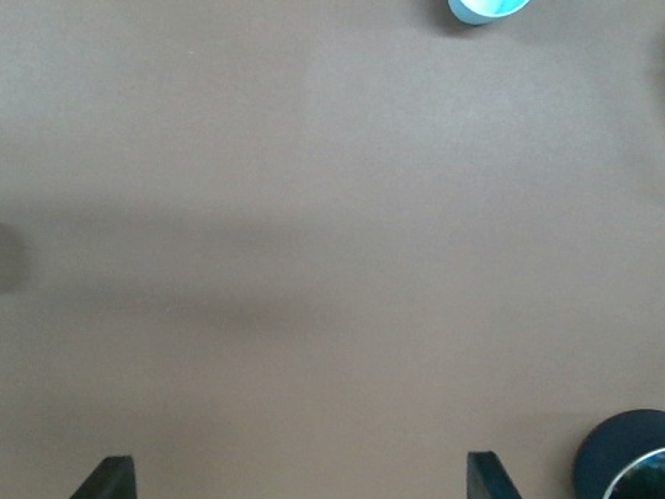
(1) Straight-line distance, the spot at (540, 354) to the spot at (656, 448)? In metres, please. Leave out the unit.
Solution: 0.142
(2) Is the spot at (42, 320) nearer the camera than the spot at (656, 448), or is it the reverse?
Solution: spot at (656, 448)
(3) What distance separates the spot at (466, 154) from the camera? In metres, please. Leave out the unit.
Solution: 0.583
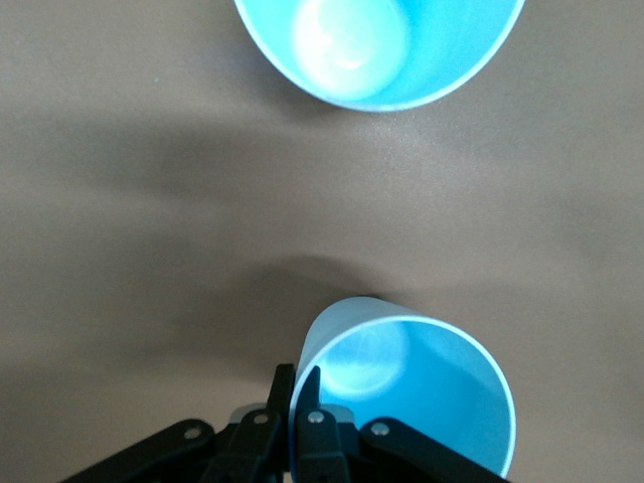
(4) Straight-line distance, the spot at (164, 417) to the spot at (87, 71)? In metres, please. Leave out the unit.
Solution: 0.180
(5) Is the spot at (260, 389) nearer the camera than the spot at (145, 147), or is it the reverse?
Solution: spot at (145, 147)
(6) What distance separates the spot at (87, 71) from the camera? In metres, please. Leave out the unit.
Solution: 0.173
